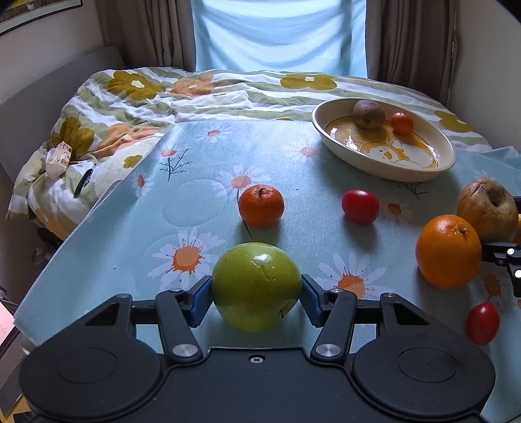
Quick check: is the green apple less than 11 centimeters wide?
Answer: Yes
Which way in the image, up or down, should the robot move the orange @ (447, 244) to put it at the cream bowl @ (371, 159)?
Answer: up
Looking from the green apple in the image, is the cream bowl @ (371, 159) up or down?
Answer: up
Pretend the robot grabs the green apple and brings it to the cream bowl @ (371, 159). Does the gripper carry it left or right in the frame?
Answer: right
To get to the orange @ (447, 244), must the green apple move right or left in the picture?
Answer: right
